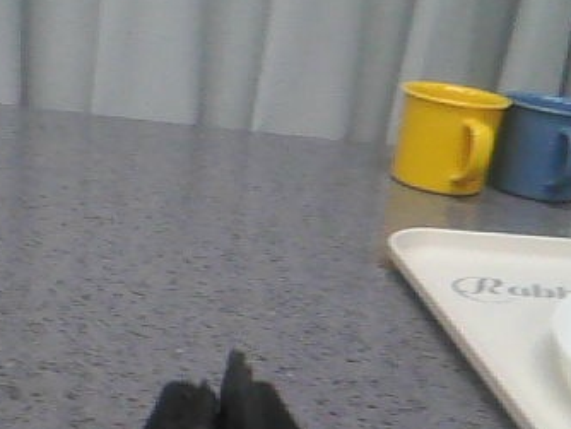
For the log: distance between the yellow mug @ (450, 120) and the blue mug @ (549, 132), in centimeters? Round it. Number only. 8
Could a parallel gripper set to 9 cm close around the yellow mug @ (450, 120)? Yes.
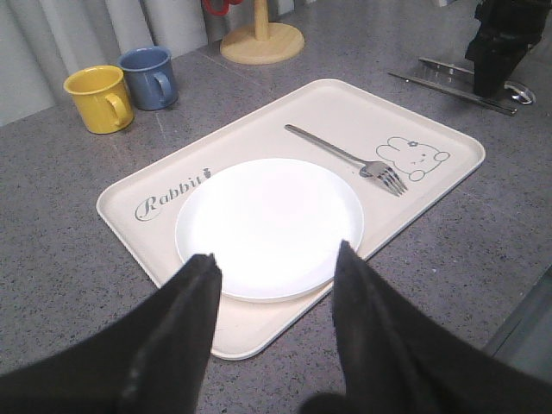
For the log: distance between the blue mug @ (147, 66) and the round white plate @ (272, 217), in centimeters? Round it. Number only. 33
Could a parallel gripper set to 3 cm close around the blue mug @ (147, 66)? No.
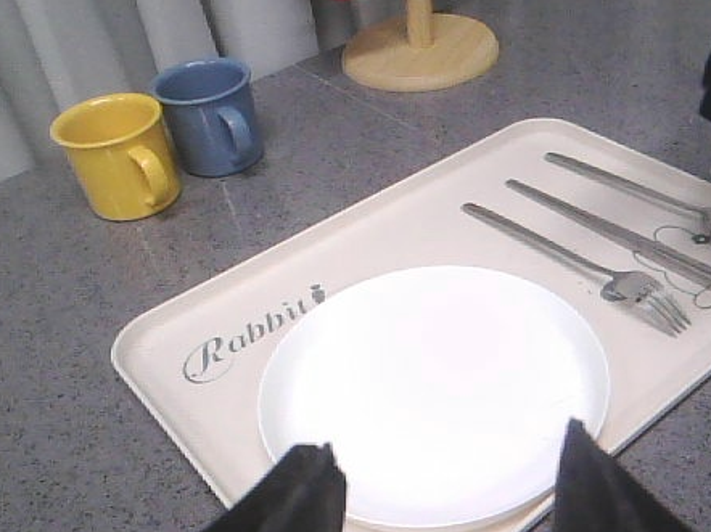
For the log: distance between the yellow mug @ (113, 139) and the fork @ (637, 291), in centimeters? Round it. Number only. 40
